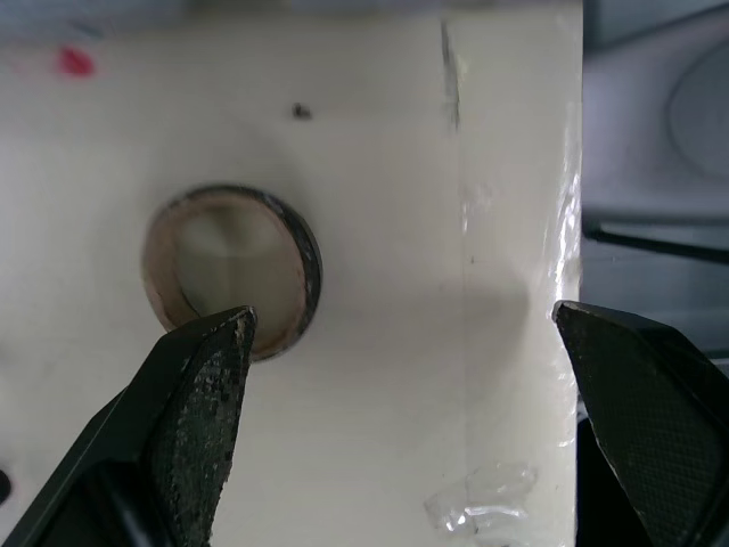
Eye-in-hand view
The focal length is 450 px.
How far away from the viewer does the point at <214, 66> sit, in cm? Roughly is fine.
9 centimeters, roughly.
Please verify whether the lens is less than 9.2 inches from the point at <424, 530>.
Yes
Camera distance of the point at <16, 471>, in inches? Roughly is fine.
I'd say 5 inches.
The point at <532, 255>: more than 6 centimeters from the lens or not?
Yes
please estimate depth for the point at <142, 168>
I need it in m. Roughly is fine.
Close to 0.09 meters.
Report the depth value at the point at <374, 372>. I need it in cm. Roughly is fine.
11 centimeters or so.
